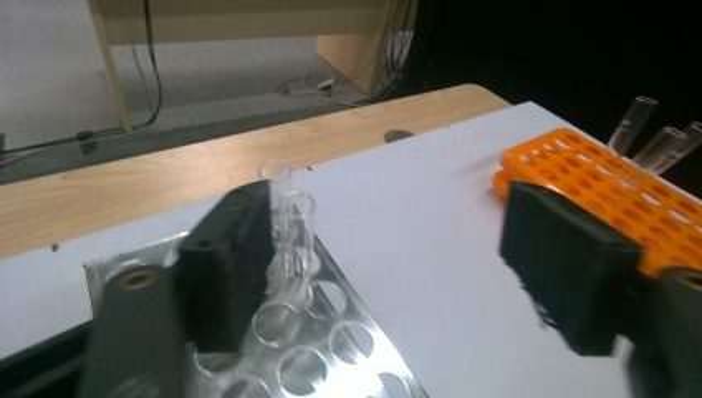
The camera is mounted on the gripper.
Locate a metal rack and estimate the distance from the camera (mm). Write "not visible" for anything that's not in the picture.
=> (331, 349), 146 mm
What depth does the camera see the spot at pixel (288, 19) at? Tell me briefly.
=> It's roughly 1456 mm from the lens.
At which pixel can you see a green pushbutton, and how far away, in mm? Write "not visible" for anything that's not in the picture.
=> not visible
